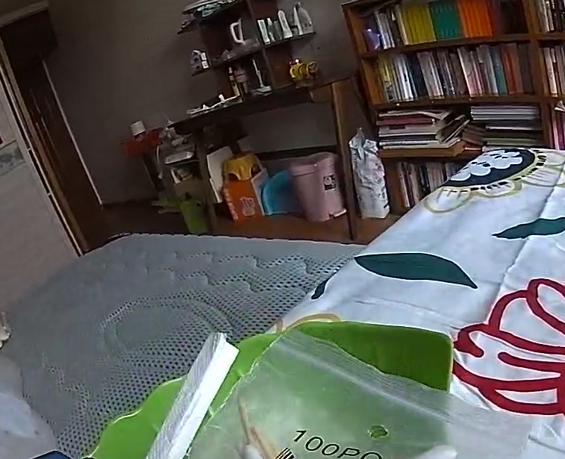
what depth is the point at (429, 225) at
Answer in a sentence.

The z-distance from the camera to the point at (429, 225) is 38.5 cm.

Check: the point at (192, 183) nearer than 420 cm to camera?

Yes.

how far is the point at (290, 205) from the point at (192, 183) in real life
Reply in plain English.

Straight-line distance, the point at (192, 183) to the point at (290, 205): 76.8 cm.

